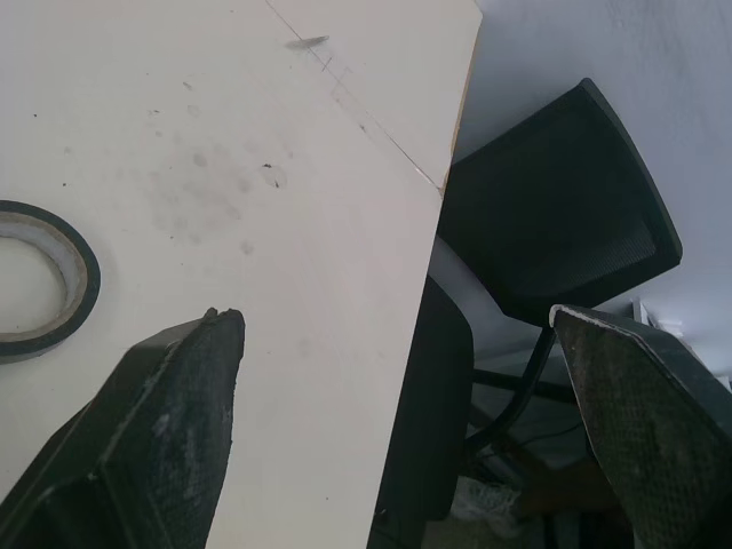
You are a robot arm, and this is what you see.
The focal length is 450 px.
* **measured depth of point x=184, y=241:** 21.5 cm.
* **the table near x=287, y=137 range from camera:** 29.2 cm.
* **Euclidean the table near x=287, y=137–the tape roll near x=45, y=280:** 17.2 cm.
